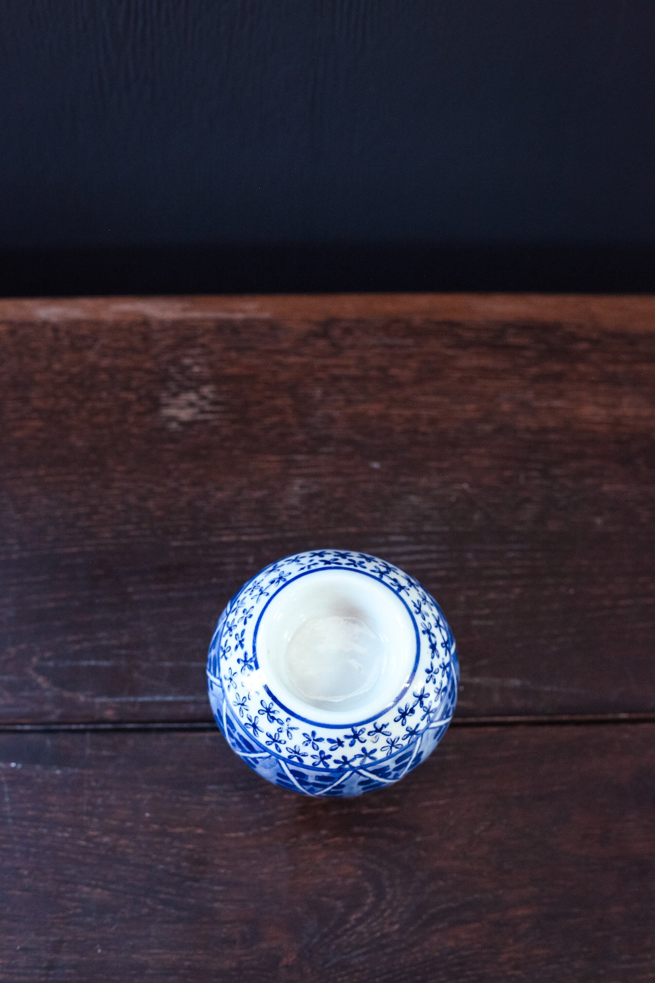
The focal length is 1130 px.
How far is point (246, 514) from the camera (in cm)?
51.3
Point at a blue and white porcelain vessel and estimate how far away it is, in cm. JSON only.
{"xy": [333, 673], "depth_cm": 43.2}
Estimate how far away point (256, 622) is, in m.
0.406
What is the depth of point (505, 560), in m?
0.505
